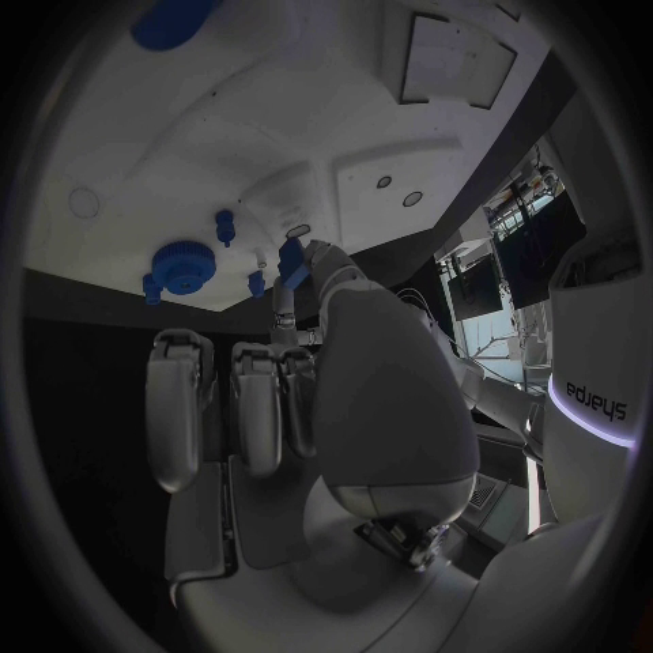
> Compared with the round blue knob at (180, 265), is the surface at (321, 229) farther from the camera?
yes
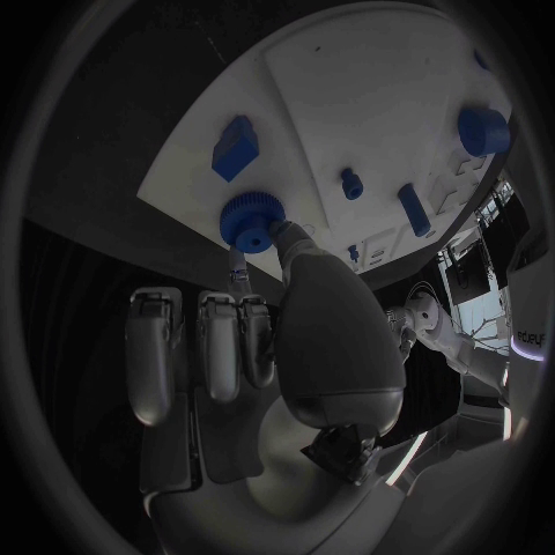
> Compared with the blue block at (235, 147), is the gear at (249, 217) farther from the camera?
yes
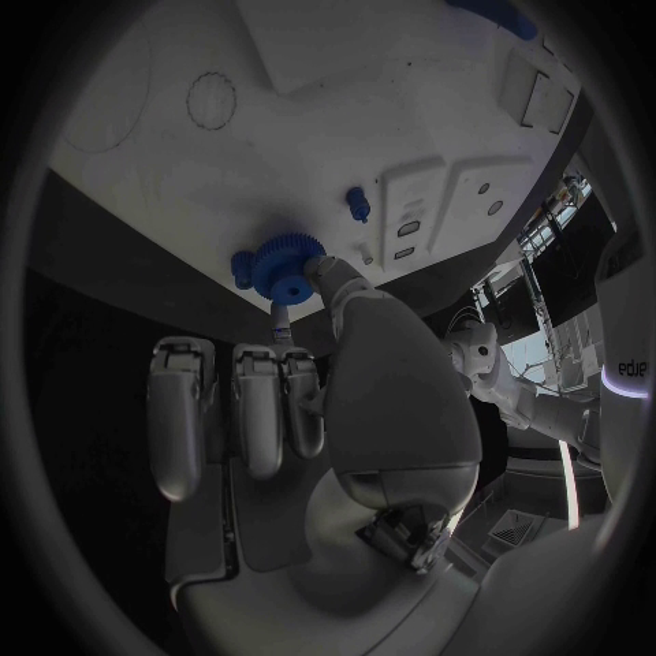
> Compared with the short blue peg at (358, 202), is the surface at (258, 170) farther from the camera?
no
